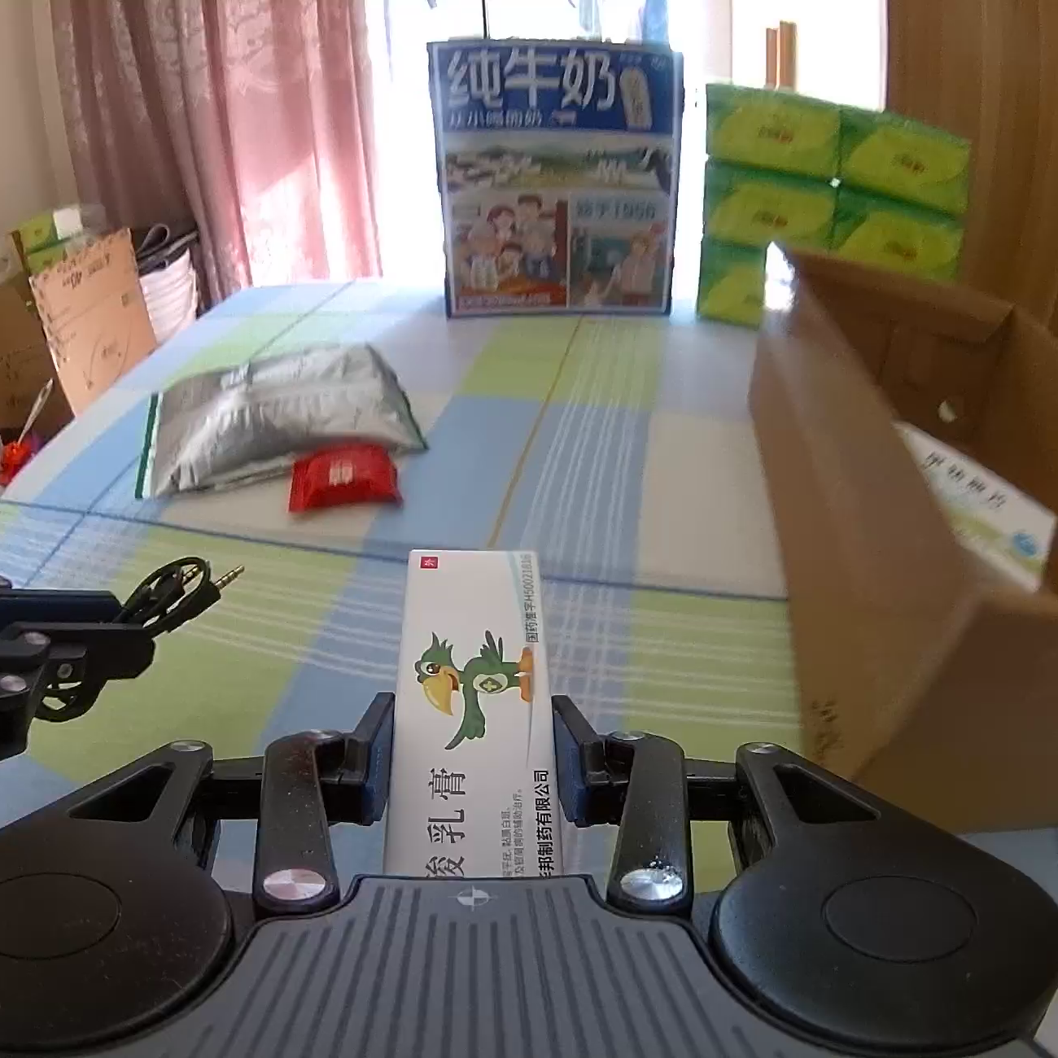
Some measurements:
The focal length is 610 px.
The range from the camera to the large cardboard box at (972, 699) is 124 millimeters.
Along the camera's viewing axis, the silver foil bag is 361 millimeters out.
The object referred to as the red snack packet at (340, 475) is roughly 65 millimeters long.
